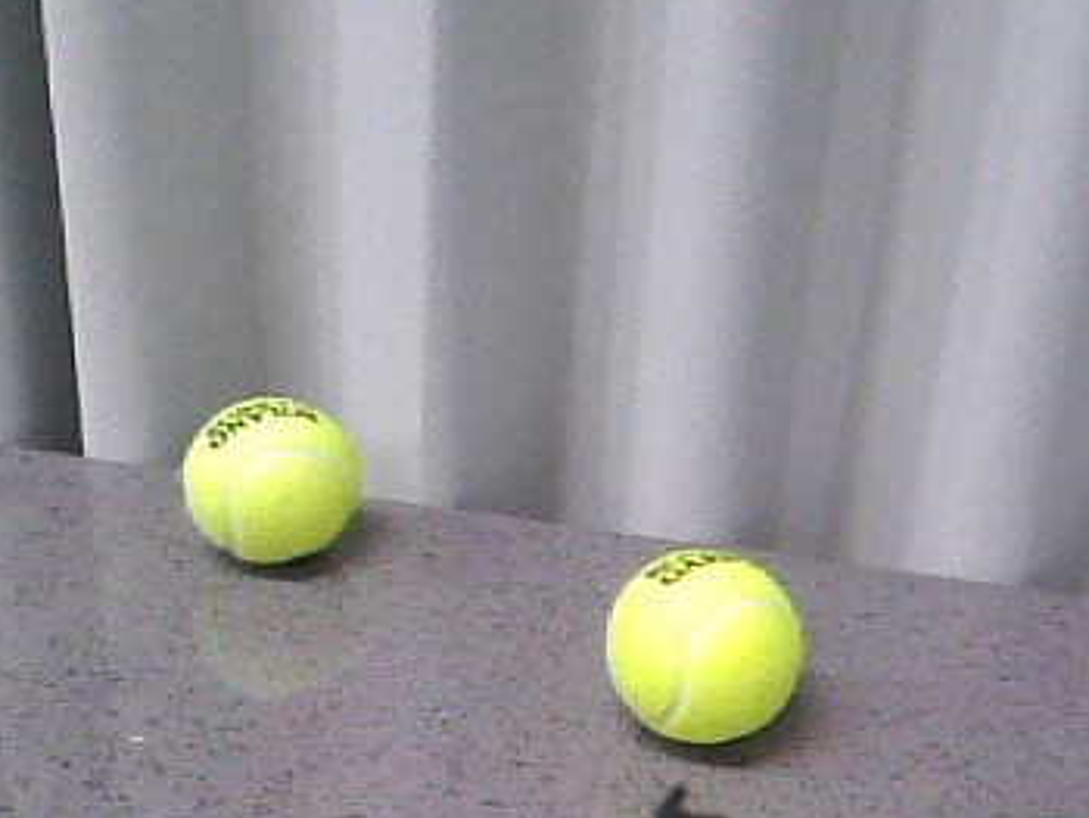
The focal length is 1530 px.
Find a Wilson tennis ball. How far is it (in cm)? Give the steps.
Location: (272, 464)
Opposite edges: (188, 506), (354, 451)
Apparent size = √((354 - 188)² + (506 - 451)²) = 175 px
Actual size ≈ 6.7 cm
Depth = focal length · actual size / apparent size = 1530 · 6.7 / 175 = 58.6 cm
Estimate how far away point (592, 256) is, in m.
0.667
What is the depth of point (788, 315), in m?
0.657
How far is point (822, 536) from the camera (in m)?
0.716
